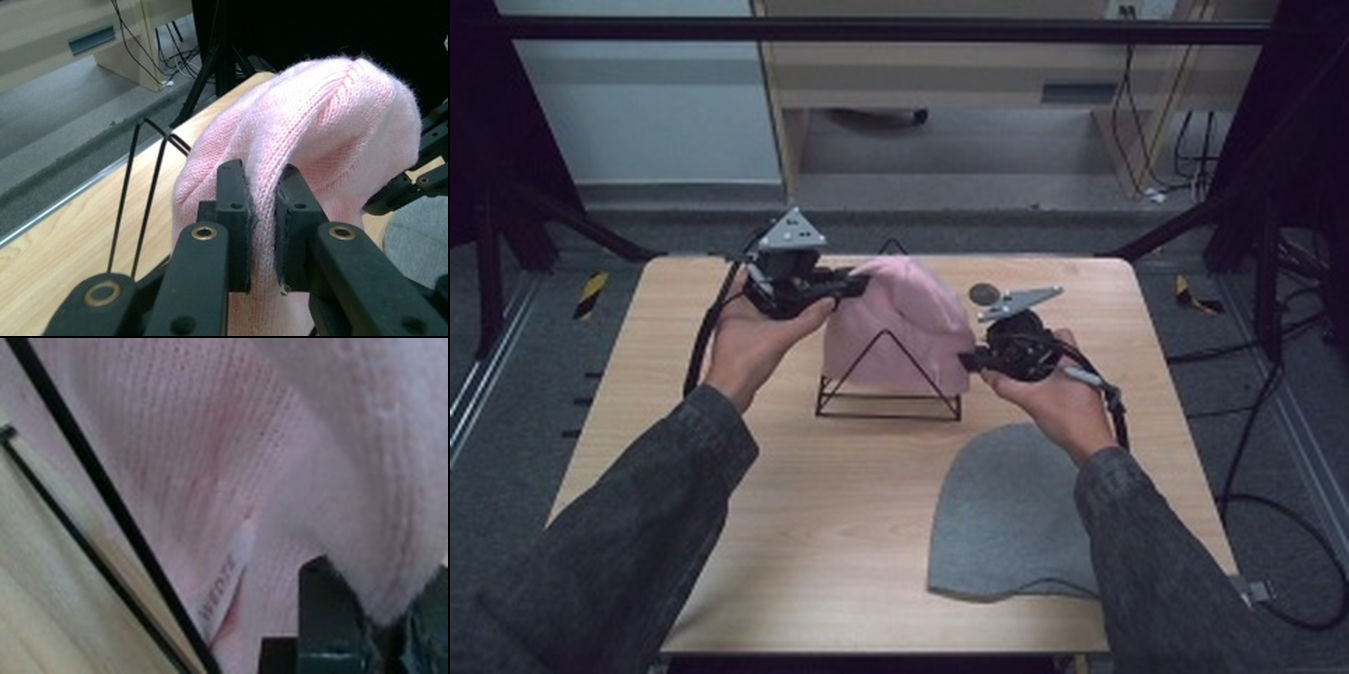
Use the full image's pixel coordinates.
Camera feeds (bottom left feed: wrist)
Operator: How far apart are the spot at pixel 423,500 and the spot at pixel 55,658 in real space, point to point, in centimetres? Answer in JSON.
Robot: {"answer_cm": 17}
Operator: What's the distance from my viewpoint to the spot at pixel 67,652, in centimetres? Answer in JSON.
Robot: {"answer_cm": 22}
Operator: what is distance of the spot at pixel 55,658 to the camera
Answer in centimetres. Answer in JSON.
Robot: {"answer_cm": 22}
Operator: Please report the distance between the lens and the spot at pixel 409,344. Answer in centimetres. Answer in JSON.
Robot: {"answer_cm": 7}
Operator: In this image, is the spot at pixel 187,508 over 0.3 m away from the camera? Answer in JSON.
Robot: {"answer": false}
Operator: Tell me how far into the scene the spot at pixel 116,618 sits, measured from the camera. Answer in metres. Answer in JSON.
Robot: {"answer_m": 0.23}
